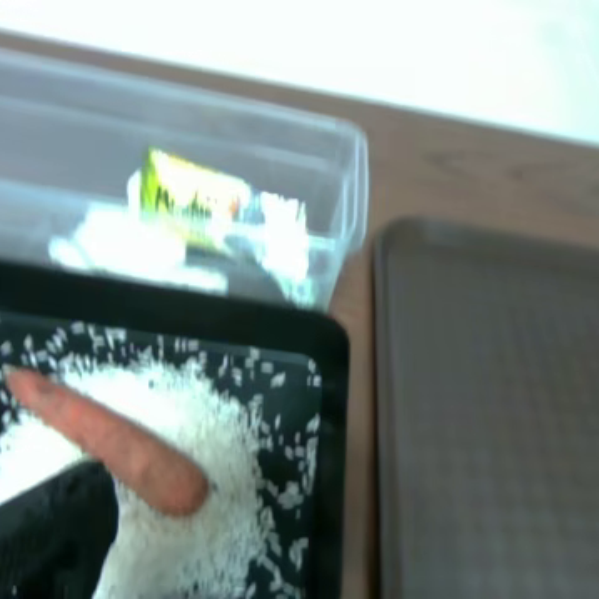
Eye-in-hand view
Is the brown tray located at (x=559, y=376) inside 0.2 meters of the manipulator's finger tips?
nope
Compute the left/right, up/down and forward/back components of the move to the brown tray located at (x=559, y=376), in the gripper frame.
0.141 meters to the right, 0.152 meters down, 0.260 meters forward
